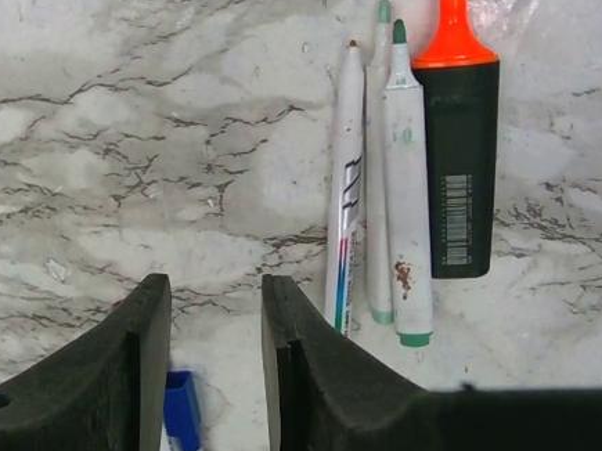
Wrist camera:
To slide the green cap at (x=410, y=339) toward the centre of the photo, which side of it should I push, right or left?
Right.

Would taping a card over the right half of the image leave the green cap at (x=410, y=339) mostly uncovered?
No.

